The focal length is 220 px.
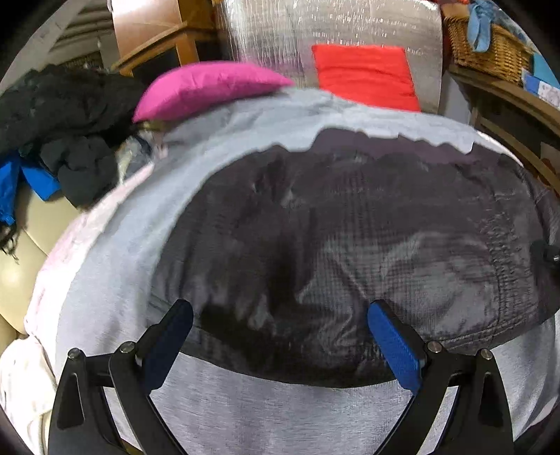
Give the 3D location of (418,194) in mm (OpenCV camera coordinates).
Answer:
(113, -29, 149)

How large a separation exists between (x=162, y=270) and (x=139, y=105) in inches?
19.51

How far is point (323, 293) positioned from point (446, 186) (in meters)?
0.16

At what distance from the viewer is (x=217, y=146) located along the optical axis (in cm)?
45.1

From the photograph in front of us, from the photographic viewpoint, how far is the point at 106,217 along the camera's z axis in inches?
13.94

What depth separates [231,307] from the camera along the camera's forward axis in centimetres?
11.5

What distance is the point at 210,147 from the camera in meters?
0.46

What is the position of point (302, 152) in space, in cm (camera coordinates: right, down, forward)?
(2.5, -8.5, 23.1)

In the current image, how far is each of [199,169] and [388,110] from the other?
0.59 meters

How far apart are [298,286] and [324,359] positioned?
0.04m

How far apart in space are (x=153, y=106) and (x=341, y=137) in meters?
0.44

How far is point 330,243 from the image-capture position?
13.1 centimetres

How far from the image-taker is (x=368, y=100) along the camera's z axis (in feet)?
2.03

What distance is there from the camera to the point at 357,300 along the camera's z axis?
0.10 metres

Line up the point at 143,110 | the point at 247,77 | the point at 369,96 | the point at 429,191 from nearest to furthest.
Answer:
the point at 429,191, the point at 143,110, the point at 247,77, the point at 369,96

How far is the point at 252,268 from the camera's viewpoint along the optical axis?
0.13 metres

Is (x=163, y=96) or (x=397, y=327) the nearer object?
(x=397, y=327)

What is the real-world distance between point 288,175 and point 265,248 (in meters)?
0.09

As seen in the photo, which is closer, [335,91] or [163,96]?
[163,96]

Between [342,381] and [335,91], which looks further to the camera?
[335,91]

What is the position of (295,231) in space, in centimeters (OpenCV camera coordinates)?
(1.1, 0.3, 14.8)

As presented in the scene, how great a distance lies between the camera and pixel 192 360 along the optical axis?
138 mm

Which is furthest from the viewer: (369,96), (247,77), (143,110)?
(369,96)
